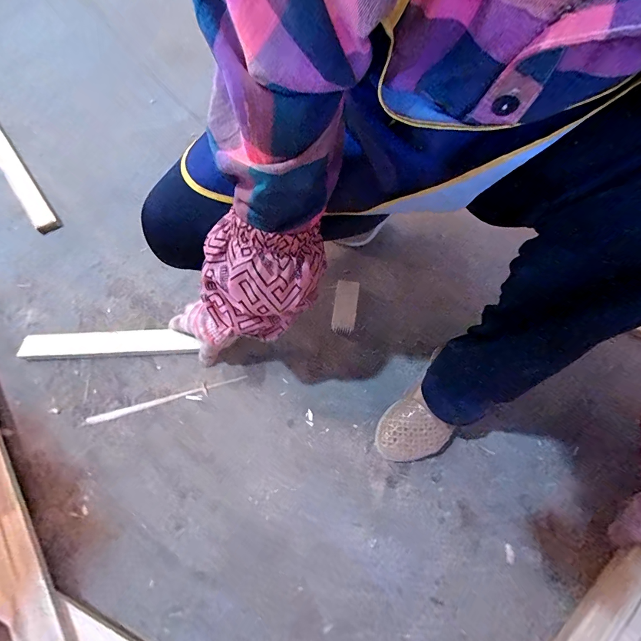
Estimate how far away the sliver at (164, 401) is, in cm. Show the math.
Opposite edges: (84, 424), (247, 377)
True span ≈ 26.1 cm
Apparent span = √((247 − 84)² + (424 − 377)²) = 170 px
Focal length ≈ 330 px
Depth = focal length × true span ÷ apparent span = 330 × 26.1 ÷ 170 = 50.7 cm
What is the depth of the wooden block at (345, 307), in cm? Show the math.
Opposite edges: (349, 280), (341, 334)
True span ≈ 9.7 cm
Apparent span = √((349 − 341)² + (334 − 280)²) = 55 px
Depth = focal length × true span ÷ apparent span = 330 × 9.7 ÷ 55 = 58.2 cm
